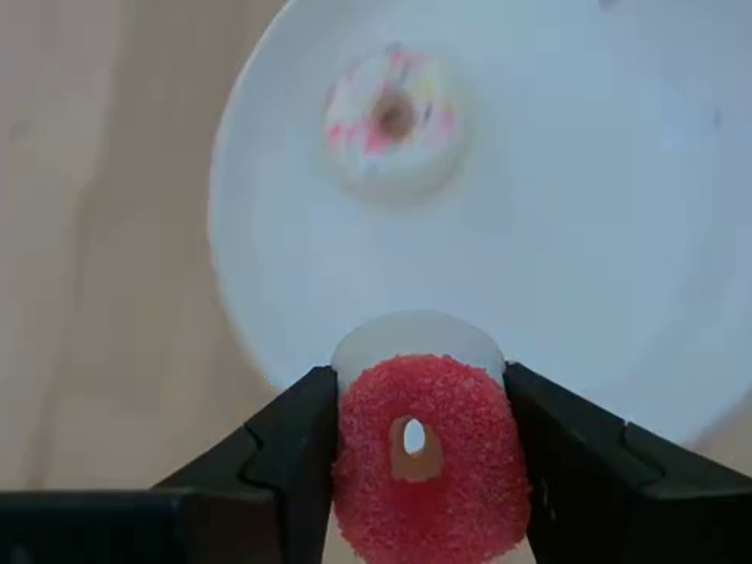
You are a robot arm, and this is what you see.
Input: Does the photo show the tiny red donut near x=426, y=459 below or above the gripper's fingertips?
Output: The tiny red donut near x=426, y=459 appears below the gripper's fingertips in the photo.
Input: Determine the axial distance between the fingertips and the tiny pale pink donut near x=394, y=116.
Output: 85 millimetres.
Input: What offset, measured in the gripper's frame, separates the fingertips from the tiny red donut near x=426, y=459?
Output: The tiny red donut near x=426, y=459 is 0 millimetres to the right, 0 millimetres down and 28 millimetres back.
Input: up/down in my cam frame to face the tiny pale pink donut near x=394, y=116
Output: Should be up.
